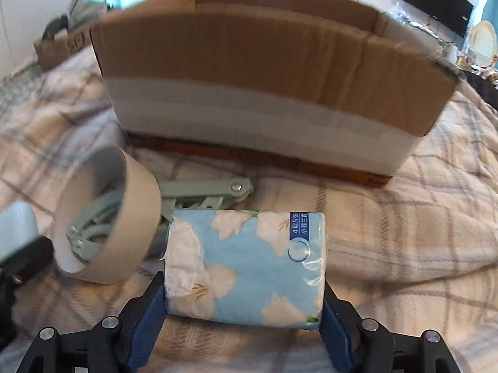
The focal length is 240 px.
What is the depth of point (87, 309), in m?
0.113
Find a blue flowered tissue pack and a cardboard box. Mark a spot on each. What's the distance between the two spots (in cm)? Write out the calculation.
Blue flowered tissue pack: pixel (233, 265), depth ≈ 9.8 cm
Cardboard box: pixel (301, 79), depth ≈ 9.8 cm
Offset across the image ≈ 9.3 cm
Depth offset = 9.8 - 9.8 = 0.0 cm
Distance = √(offset across the image² + depth offset²) = √(9.3² + 0.0²) = 9.3 cm
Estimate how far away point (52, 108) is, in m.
0.185
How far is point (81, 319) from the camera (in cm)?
10.9
